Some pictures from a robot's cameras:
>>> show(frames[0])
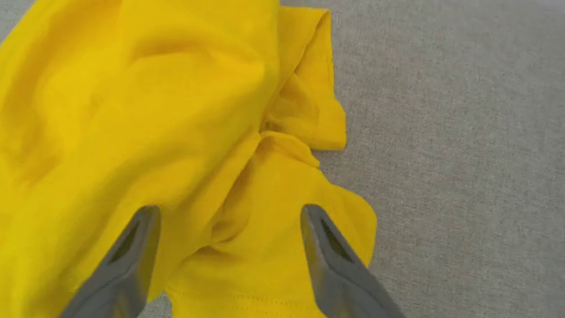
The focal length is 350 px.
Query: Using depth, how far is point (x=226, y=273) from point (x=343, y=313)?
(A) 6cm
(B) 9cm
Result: B
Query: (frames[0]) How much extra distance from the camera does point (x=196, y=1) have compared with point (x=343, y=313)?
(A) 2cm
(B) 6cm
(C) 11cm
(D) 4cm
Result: B
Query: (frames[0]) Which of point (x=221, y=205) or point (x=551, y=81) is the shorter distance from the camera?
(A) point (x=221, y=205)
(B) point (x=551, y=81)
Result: A
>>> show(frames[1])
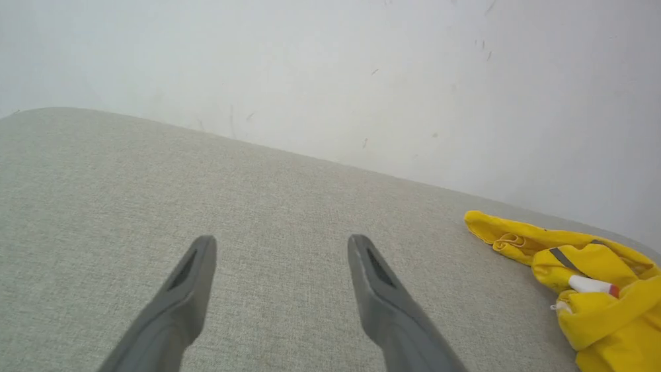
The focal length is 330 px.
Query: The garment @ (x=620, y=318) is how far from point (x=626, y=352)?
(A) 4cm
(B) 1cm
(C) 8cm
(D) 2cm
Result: D
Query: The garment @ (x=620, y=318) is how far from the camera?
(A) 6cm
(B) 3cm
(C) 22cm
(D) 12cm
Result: C
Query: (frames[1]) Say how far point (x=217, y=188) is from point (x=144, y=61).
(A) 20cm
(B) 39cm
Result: B
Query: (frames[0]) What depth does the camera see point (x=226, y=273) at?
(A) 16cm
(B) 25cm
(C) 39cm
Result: A
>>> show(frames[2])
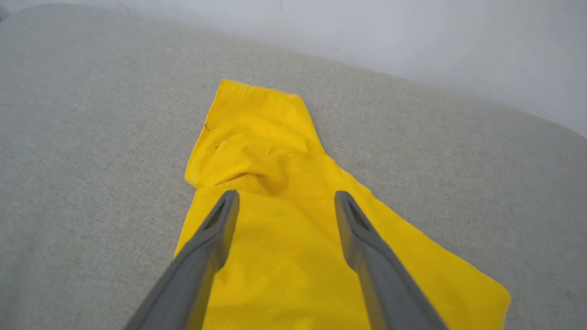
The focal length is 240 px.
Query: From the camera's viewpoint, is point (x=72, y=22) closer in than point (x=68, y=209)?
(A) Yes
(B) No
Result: B
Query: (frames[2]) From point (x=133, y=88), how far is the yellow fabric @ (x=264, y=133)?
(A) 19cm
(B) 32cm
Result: A
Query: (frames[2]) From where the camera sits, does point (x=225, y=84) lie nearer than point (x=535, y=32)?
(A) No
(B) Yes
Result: B
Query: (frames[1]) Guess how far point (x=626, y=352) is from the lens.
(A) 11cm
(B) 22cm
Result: B
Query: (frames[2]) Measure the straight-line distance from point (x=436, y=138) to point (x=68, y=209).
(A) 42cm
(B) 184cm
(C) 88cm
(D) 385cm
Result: A
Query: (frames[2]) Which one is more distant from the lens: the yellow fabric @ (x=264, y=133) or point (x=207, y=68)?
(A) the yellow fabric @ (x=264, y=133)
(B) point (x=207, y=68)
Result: B
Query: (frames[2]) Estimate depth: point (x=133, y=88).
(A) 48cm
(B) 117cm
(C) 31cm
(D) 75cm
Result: C
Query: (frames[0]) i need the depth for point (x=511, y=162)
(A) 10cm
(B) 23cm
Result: B
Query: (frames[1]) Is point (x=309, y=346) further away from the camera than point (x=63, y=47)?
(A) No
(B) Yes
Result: A
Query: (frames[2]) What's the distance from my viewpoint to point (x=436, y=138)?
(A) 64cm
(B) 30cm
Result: B
